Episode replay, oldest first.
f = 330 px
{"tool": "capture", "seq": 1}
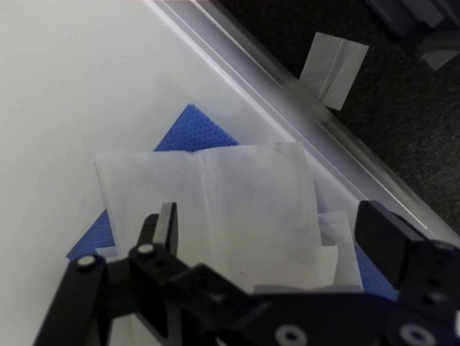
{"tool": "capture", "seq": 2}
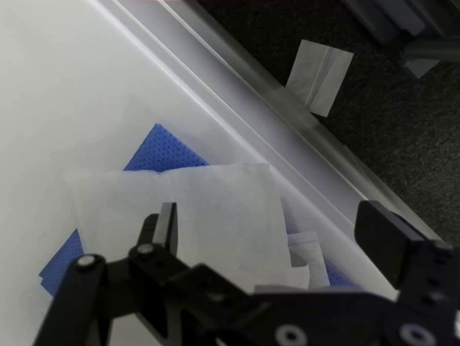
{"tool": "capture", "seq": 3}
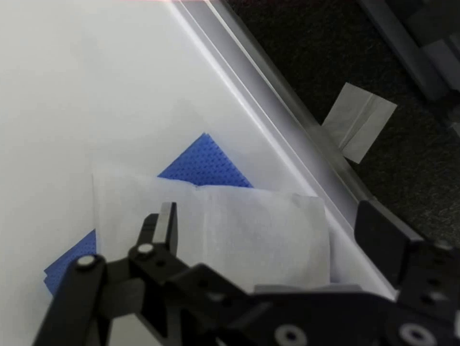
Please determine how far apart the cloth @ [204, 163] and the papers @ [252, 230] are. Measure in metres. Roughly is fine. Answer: approximately 0.05m
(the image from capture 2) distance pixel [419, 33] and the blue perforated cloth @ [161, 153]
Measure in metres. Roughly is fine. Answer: approximately 0.93m
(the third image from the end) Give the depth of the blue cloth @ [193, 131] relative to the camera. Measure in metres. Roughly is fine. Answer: approximately 0.21m
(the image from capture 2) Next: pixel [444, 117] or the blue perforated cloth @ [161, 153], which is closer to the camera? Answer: the blue perforated cloth @ [161, 153]
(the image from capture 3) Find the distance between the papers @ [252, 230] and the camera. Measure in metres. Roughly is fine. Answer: approximately 0.19m
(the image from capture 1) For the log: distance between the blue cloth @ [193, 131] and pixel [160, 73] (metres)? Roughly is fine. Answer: approximately 0.04m
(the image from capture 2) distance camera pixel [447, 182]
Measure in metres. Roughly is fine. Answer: approximately 1.11m
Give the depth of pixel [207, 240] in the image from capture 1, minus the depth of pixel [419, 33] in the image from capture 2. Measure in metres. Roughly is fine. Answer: -0.66m
